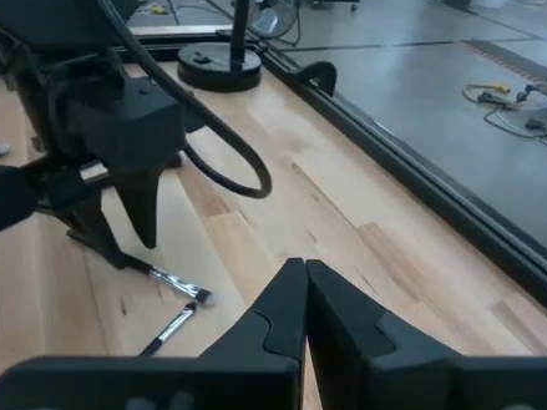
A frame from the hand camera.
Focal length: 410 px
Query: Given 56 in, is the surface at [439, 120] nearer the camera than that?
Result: no
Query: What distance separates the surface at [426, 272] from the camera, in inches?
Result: It's 13.6 in away.
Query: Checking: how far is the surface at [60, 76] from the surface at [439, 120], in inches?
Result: Around 107.0 in.
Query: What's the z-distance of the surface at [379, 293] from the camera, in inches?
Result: Around 12.6 in.
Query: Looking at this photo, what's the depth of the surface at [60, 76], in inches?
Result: I'd estimate 8.8 in.
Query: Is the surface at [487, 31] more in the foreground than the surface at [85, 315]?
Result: no
